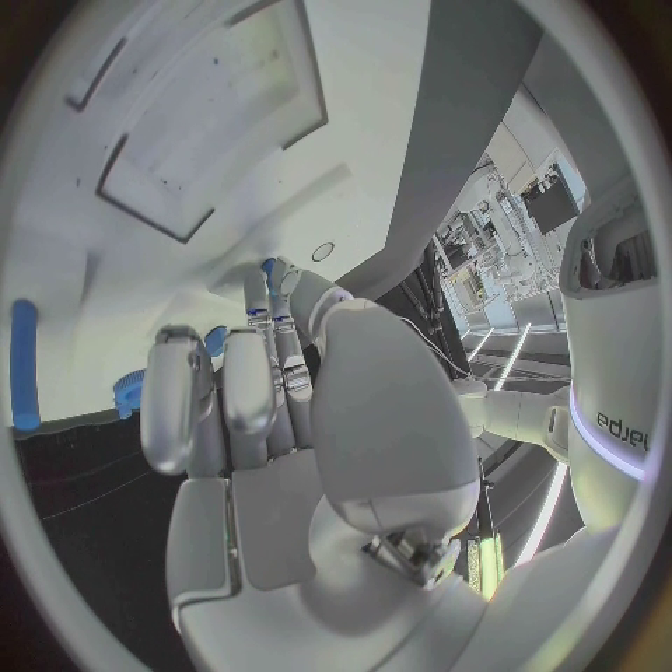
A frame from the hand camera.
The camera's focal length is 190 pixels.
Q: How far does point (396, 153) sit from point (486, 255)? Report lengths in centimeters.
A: About 355.5 centimeters.
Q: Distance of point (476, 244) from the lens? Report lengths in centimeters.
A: About 252.5 centimeters.
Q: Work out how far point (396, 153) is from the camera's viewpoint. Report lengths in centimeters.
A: About 10.4 centimeters.
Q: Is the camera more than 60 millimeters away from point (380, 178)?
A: Yes.
